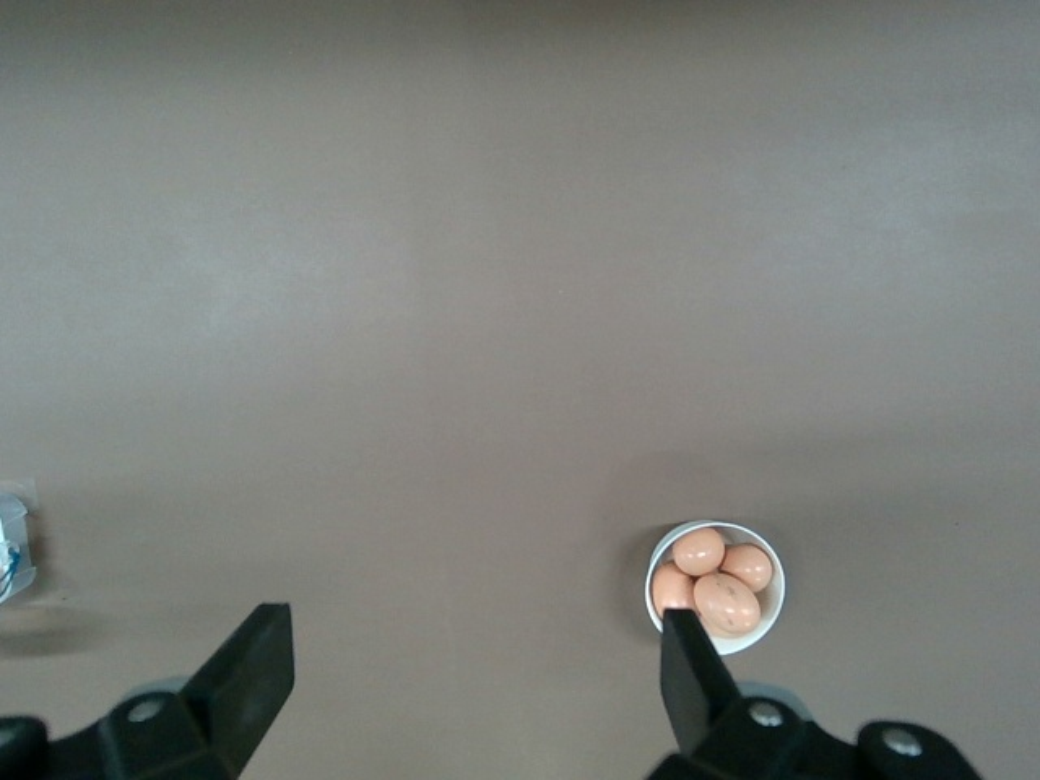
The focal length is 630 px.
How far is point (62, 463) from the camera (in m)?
0.583
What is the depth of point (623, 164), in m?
0.546
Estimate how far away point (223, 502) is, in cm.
58.4
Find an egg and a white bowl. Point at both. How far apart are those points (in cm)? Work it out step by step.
Egg: pixel (699, 551), depth: about 53.2 cm
White bowl: pixel (771, 597), depth: about 55.0 cm
Difference in the image plane: about 8.2 cm
Depth difference = 55.0 - 53.2 = 1.8 cm
Total distance = sqrt(difference in the image plane^2 + depth difference^2) = sqrt(8.2^2 + 1.8^2) = 8.4 cm
